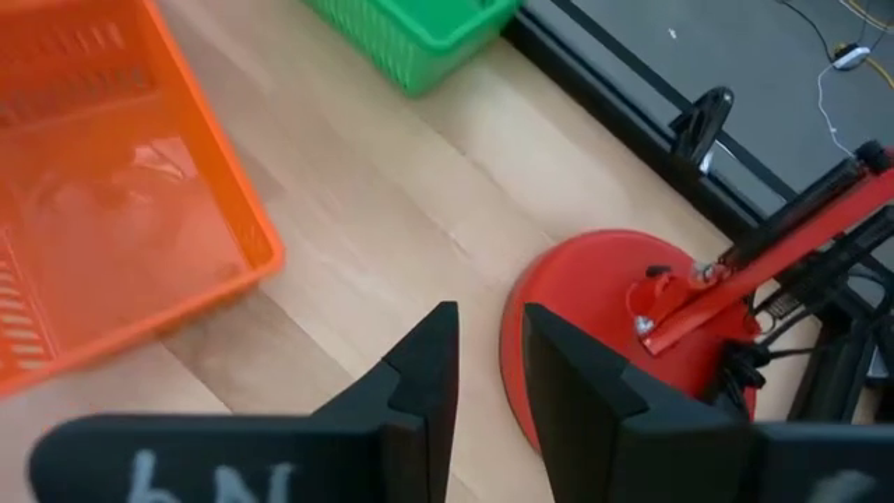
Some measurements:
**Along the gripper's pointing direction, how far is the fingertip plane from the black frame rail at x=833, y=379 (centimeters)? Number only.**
14.2

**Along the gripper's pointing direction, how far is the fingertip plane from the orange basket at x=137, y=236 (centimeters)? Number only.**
11.7

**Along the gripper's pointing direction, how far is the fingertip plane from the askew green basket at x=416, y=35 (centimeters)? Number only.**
16.2

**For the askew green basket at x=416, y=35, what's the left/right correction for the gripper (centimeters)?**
2.6 left

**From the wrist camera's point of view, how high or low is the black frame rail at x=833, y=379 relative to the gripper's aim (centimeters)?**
11.9 down

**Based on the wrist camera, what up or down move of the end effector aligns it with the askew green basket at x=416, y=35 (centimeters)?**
7.9 up

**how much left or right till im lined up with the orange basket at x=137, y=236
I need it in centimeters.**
16.6 left

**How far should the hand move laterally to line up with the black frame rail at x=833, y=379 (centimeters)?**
23.4 right

